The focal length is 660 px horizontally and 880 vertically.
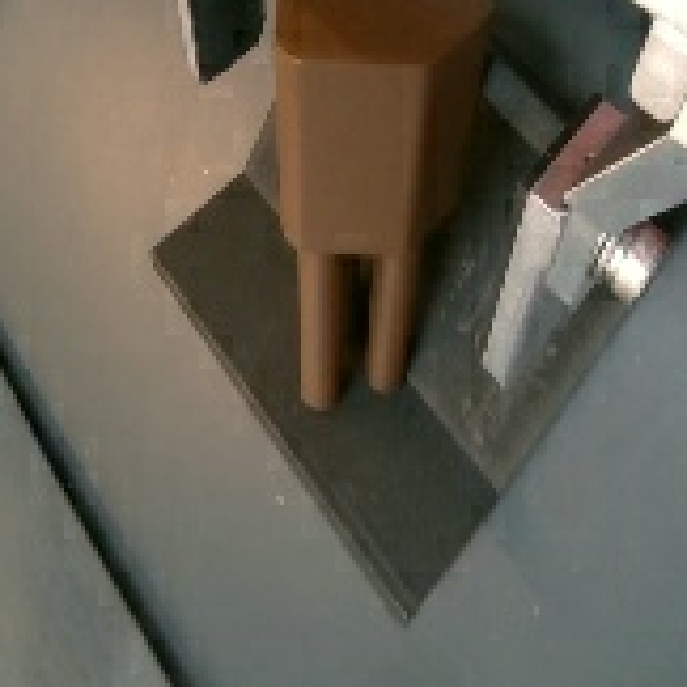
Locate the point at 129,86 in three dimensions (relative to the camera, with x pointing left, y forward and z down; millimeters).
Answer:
(89, 267, -80)

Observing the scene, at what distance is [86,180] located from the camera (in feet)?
0.94

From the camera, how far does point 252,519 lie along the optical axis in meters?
0.26

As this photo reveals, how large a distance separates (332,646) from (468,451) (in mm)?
83

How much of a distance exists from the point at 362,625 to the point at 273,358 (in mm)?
82

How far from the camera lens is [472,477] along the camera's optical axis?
200 mm

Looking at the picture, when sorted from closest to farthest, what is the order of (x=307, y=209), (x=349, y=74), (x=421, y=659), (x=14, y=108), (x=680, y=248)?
(x=349, y=74)
(x=307, y=209)
(x=680, y=248)
(x=421, y=659)
(x=14, y=108)

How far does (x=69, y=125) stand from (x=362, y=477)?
18.7cm

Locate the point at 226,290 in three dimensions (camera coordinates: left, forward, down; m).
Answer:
(0.038, 0.216, -0.013)

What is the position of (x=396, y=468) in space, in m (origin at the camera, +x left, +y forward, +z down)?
(-0.016, 0.199, 0.028)

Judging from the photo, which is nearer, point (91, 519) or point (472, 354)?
point (472, 354)

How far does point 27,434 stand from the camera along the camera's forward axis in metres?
0.31

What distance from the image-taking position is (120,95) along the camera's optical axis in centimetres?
27.0

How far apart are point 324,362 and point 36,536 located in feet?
0.59

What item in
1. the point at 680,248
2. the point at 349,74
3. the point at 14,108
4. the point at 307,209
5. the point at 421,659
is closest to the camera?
the point at 349,74

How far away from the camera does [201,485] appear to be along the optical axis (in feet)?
0.88

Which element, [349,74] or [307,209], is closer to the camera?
[349,74]

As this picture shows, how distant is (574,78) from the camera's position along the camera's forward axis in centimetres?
18.2

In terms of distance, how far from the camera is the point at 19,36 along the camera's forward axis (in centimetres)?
29.9

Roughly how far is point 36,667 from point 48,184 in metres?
0.16

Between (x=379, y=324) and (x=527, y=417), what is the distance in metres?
0.05

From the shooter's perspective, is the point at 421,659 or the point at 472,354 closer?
the point at 472,354

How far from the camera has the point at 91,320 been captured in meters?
0.29
